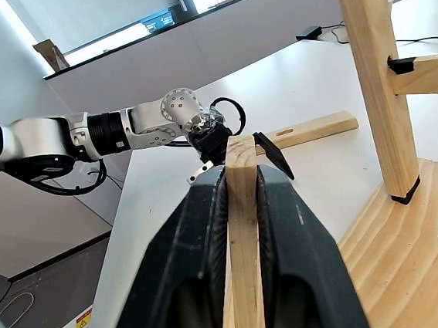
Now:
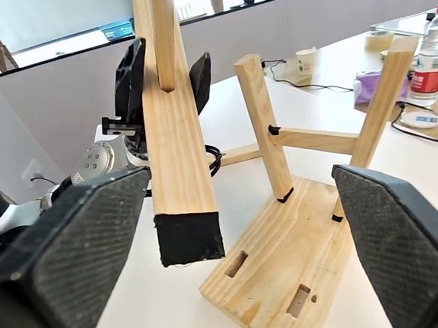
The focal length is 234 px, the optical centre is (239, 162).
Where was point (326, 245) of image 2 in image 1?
out of view
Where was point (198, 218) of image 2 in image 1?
moved
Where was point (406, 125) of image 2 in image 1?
out of view
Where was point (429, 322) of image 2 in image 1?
on the gripper
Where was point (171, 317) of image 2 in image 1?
out of view
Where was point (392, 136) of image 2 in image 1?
out of view
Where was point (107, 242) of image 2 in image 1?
on the gripper
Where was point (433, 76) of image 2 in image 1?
out of view
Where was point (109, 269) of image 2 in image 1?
on the gripper
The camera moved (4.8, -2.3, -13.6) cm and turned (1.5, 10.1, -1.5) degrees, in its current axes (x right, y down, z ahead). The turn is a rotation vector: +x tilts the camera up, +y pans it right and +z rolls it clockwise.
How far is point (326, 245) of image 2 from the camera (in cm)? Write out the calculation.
Same point in image 1: out of view, so can't triangulate
Estimated depth ≈ 30.9 cm
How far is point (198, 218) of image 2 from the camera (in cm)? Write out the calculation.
Same point in image 1: it moved, so can't triangulate
Estimated depth ≈ 13.1 cm
